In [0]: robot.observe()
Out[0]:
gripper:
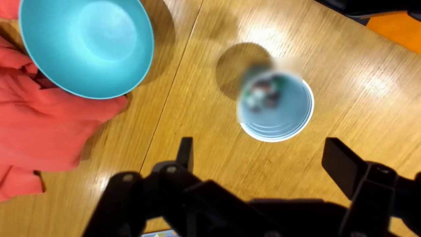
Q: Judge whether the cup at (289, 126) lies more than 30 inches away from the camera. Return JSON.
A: {"value": false}
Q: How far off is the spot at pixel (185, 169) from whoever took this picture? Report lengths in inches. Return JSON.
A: {"value_in": 4.6}
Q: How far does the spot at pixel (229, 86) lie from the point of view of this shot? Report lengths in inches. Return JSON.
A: {"value_in": 16.3}
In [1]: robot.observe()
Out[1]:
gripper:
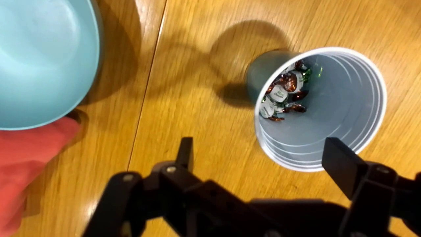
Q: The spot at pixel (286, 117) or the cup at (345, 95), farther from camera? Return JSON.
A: {"value": "spot at pixel (286, 117)"}
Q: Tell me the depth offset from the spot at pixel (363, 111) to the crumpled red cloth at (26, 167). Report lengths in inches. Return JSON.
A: {"value_in": 1.3}
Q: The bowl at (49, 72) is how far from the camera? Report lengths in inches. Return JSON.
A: {"value_in": 9.8}
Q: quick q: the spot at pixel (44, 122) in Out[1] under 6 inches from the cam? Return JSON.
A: {"value": false}
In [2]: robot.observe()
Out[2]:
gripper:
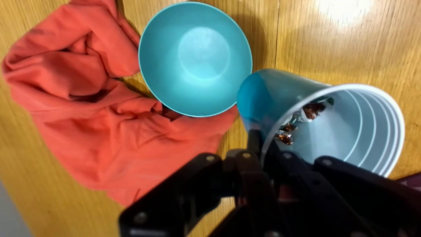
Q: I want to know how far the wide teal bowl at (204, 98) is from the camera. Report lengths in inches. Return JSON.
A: {"value_in": 16.0}
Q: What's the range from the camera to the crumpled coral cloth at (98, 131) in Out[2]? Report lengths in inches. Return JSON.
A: {"value_in": 17.3}
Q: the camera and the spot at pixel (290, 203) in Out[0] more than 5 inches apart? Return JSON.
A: {"value": false}
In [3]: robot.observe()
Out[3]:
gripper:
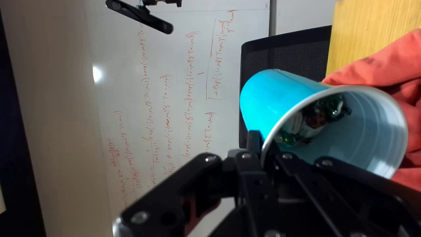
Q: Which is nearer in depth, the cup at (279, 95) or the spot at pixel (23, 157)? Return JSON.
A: {"value": "cup at (279, 95)"}
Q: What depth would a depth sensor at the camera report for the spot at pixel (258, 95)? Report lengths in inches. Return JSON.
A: {"value_in": 7.2}
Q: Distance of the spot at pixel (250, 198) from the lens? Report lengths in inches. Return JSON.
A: {"value_in": 3.5}
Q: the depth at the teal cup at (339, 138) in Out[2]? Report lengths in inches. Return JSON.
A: {"value_in": 7.9}
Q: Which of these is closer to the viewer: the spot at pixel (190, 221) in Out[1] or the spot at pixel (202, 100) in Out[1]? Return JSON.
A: {"value": "spot at pixel (190, 221) in Out[1]"}
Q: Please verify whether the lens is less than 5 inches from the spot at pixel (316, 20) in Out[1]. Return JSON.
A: {"value": false}
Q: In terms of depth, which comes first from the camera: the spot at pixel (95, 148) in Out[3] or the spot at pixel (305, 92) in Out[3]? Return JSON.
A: {"value": "spot at pixel (305, 92) in Out[3]"}
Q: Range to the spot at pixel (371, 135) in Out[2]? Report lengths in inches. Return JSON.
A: {"value_in": 6.9}
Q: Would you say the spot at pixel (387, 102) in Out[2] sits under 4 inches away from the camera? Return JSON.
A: {"value": false}
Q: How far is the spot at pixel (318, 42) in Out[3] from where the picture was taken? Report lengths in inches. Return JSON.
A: {"value_in": 28.6}
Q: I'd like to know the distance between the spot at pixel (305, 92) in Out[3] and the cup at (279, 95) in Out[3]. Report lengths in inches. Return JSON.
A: {"value_in": 0.8}
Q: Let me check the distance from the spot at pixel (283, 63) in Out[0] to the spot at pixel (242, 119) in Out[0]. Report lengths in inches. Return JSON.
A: {"value_in": 5.0}
